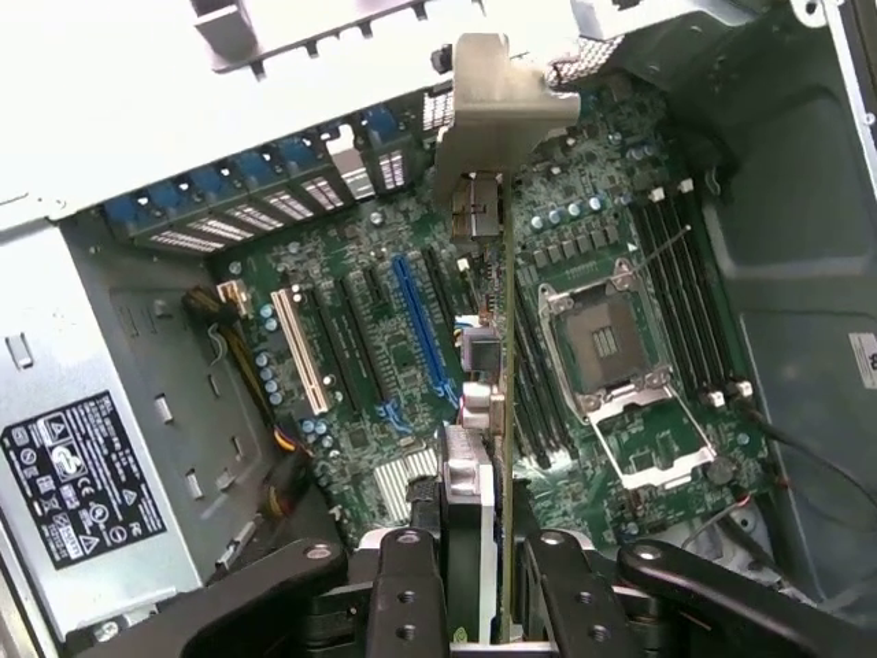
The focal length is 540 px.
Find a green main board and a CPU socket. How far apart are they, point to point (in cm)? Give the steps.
Green main board: at (613, 158), depth: about 36.5 cm
CPU socket: at (607, 370), depth: about 37.2 cm
Offset across the image: about 14.5 cm
Depth offset = 37.2 - 36.5 = 0.7 cm
Distance = sqrt(offset across the image^2 + depth offset^2) = sqrt(14.5^2 + 0.7^2) = 14.5 cm
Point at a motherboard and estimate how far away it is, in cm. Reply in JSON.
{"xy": [363, 295], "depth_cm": 36.6}
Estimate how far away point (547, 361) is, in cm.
37.2
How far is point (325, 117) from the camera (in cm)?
21.1
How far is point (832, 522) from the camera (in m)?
0.343
